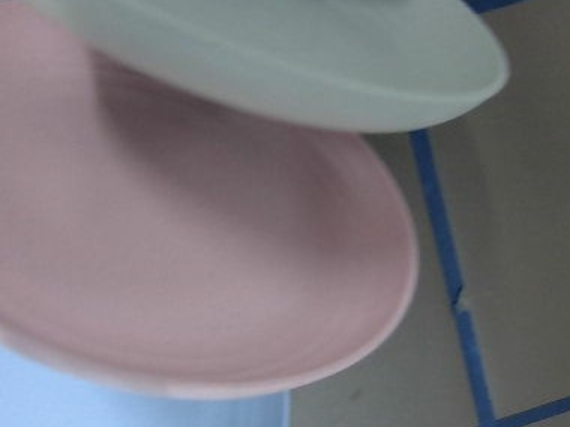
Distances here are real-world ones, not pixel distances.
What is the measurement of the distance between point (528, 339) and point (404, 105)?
0.238 m

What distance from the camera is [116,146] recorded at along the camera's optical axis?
270 millimetres

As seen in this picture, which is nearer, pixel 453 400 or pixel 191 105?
pixel 191 105

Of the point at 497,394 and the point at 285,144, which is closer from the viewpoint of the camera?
the point at 285,144

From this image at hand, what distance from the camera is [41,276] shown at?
0.219 meters

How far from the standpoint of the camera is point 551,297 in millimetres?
381

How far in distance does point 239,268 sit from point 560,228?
20.6cm

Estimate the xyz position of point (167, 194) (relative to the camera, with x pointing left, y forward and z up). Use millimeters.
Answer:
(45, 266, 7)

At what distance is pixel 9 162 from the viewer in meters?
0.244

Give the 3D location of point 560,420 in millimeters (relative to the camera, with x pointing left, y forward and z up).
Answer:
(-162, 400, -122)

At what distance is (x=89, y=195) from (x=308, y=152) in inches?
3.58

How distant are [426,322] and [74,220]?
0.204 meters

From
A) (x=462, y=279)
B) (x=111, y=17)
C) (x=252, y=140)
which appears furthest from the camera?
(x=462, y=279)

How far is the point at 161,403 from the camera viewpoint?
1.096 ft

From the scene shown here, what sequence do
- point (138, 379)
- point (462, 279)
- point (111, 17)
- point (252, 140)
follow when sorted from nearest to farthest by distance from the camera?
point (111, 17)
point (138, 379)
point (252, 140)
point (462, 279)

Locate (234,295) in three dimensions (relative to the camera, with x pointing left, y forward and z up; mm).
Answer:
(18, 244, -29)

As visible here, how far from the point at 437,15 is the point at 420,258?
0.442ft

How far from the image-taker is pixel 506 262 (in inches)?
14.64

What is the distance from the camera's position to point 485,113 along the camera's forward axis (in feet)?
1.153

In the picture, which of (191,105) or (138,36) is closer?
(138,36)

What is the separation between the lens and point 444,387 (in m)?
0.381

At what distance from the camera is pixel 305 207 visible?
27.8 centimetres

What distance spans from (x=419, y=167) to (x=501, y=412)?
15.5 cm
